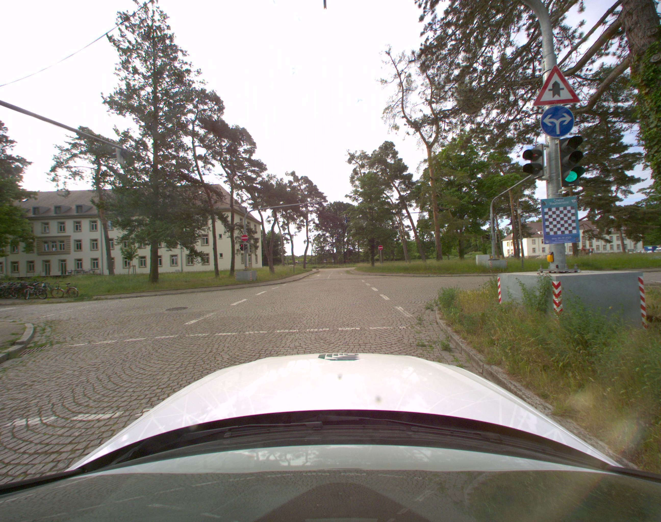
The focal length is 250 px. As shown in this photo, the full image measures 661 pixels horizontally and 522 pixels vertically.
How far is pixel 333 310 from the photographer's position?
7.69m

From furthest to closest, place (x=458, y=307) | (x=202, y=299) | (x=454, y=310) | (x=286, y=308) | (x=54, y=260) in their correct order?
1. (x=54, y=260)
2. (x=202, y=299)
3. (x=286, y=308)
4. (x=458, y=307)
5. (x=454, y=310)

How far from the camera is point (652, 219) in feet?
223

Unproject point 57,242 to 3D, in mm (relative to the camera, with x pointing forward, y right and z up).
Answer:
(45613, -51197, 3107)

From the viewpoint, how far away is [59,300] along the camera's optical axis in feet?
48.2

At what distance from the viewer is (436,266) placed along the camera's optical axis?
80.0 feet

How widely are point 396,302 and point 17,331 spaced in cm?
1118

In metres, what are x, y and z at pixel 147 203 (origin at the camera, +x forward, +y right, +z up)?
(18.19, -13.78, 4.06)

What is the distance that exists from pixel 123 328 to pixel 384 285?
38.7 feet

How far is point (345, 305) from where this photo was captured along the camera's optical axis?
8567 millimetres

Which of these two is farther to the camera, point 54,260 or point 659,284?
point 54,260

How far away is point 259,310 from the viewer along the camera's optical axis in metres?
8.43

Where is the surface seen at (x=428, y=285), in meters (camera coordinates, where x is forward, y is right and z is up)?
(13.75, 5.20, -1.44)

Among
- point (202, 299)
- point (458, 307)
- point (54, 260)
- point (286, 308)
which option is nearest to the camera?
point (458, 307)

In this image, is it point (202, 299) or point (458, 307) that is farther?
point (202, 299)

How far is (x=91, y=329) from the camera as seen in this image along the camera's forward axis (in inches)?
280

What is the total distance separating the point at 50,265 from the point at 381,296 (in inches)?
2554

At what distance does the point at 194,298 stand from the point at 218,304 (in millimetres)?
3476

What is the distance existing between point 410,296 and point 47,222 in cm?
6729

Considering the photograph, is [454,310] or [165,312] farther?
[165,312]

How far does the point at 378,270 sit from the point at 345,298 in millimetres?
20803

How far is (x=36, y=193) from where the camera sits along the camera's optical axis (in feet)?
144

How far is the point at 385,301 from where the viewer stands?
9.18 meters
